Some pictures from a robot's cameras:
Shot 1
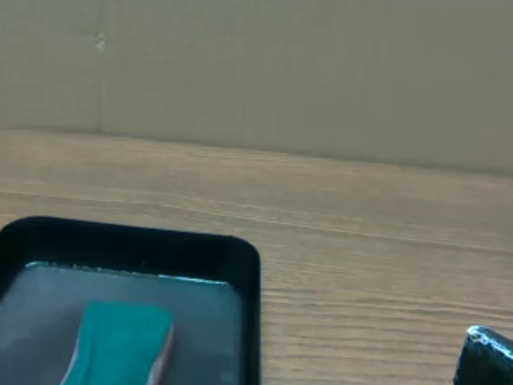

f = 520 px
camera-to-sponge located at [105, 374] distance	27.6 cm
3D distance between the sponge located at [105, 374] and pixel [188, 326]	8.7 cm
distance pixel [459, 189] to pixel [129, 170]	36.0 cm
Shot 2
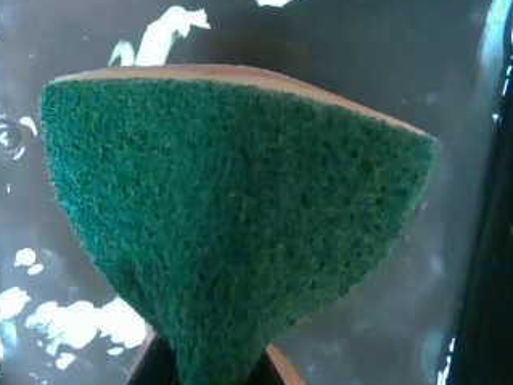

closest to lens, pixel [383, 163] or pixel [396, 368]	pixel [383, 163]
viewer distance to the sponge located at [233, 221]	7.2 cm
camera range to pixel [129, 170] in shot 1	54.8 cm
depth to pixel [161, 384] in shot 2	7.1 cm
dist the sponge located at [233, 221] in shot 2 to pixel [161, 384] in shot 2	2.4 cm
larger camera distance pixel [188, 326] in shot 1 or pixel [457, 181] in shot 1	pixel [457, 181] in shot 1
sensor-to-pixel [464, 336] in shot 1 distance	38.7 cm
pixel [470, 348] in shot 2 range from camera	19.0 cm
